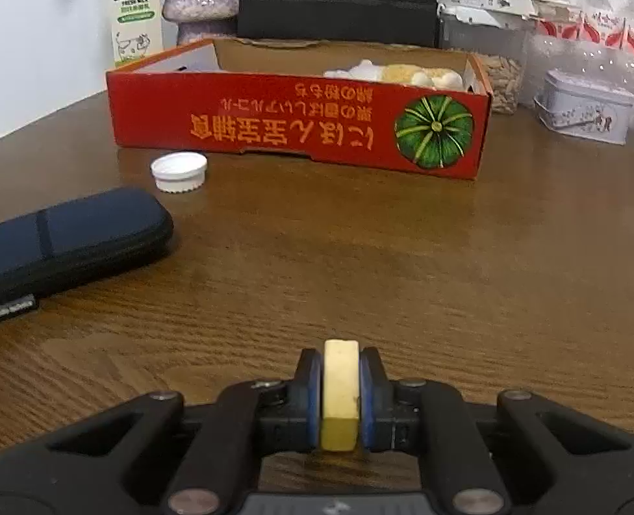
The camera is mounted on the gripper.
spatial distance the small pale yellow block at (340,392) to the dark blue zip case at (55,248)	18 centimeters
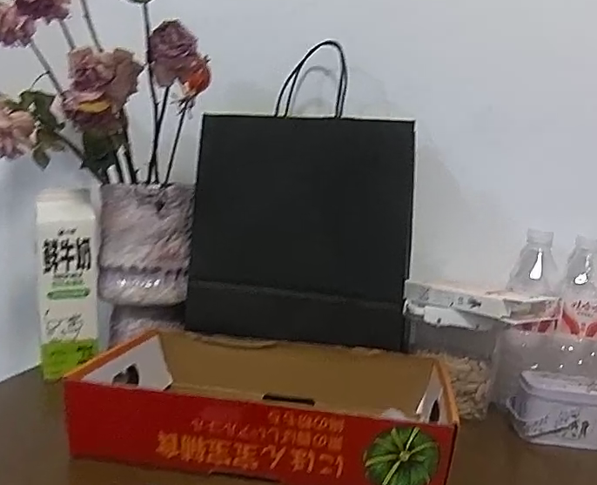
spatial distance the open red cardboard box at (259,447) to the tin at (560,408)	35 centimeters
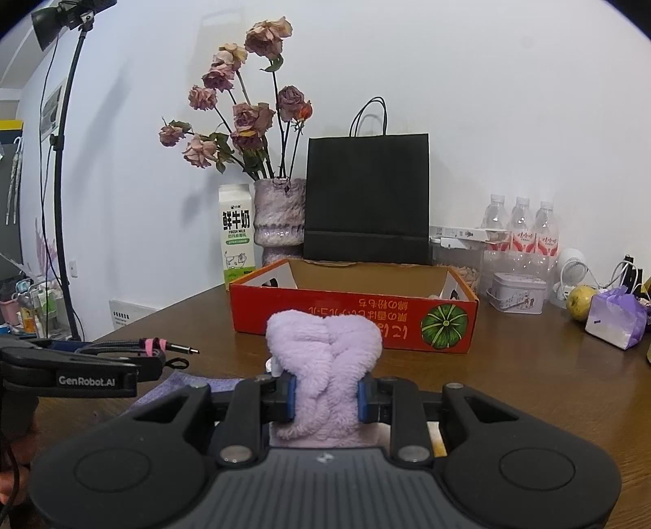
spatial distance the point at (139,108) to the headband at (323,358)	121 centimeters
